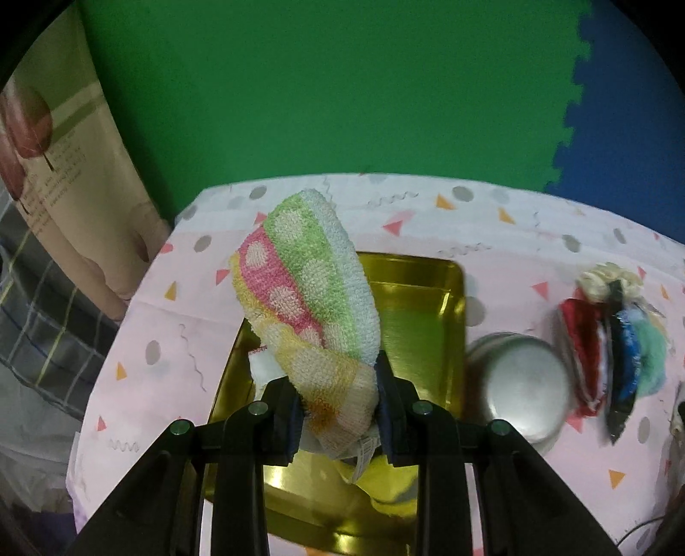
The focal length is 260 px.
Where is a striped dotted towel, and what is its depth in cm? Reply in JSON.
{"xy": [300, 284], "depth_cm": 10.2}
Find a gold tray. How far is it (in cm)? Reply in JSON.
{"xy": [312, 508], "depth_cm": 16.0}
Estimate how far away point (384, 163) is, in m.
0.356
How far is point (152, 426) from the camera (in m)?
0.209
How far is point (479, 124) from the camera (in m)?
0.267
